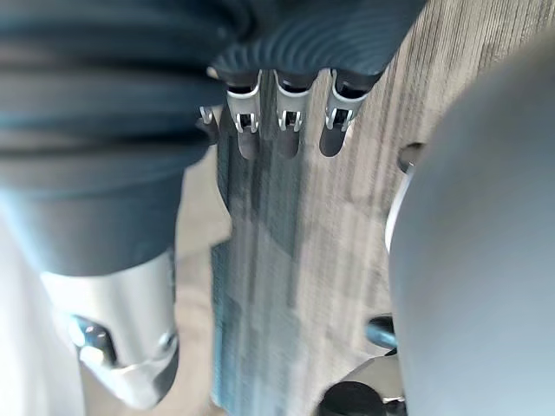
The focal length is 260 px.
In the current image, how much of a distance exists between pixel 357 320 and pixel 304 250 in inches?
9.54

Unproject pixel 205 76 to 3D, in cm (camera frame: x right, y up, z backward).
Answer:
(-1.6, 3.5, -6.4)

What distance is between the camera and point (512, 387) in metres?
0.096

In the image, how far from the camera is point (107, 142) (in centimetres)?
5.8

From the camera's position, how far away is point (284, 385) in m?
0.902

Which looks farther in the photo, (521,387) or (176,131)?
(521,387)

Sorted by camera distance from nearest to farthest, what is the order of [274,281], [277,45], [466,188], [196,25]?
[196,25]
[277,45]
[466,188]
[274,281]

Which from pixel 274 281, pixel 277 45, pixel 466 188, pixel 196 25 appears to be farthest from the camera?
pixel 274 281

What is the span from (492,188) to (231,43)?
12.3 centimetres

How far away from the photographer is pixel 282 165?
0.753 m

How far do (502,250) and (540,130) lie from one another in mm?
49

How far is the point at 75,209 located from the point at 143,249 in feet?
0.096

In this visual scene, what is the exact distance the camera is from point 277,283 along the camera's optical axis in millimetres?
837

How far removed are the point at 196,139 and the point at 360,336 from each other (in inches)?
31.76

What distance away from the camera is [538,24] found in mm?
453

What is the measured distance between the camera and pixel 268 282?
852 mm

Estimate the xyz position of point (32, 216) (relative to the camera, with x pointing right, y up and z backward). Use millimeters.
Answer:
(-74, 1, -81)

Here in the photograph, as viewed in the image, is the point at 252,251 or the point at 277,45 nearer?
the point at 277,45

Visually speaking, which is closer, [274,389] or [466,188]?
[466,188]

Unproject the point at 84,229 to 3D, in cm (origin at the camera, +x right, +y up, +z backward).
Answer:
(-6.1, -0.4, -8.6)

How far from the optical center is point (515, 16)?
0.465 meters

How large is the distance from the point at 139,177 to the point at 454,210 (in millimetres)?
141

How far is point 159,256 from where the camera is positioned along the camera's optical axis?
111 mm
